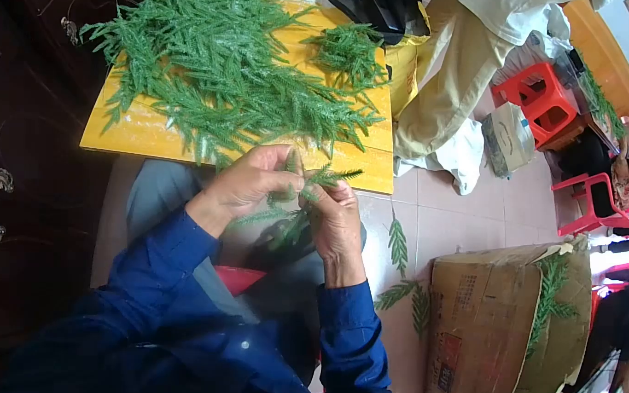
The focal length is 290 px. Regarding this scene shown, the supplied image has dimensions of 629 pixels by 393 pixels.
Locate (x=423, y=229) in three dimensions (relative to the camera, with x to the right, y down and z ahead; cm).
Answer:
(45.3, 13.5, 111.3)

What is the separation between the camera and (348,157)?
1.676ft

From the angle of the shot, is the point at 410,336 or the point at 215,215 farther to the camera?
the point at 410,336

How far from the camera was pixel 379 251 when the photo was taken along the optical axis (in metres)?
1.041

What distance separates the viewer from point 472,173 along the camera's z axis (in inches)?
46.51

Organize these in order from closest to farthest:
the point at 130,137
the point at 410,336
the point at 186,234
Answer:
the point at 186,234 → the point at 130,137 → the point at 410,336

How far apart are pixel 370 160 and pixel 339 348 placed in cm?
33.1

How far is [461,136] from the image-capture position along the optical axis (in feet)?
3.670

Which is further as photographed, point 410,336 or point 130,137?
point 410,336

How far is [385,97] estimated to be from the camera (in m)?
0.567

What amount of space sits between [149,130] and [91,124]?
0.134m

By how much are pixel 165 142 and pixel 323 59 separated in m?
0.339

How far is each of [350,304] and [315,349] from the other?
0.163m

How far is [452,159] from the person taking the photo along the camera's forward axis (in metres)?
1.110

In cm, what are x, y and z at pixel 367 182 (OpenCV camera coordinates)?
(9.5, -2.4, 50.4)

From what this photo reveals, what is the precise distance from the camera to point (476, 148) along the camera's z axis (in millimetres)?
1170

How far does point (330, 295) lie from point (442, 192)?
0.996 m

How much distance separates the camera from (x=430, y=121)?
36.58 inches

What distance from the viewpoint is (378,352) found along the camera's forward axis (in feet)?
1.222

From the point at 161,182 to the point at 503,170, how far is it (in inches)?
59.80

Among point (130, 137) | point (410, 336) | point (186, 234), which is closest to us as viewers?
point (186, 234)

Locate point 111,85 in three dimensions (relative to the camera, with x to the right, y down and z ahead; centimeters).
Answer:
(-39.7, -22.3, 42.6)
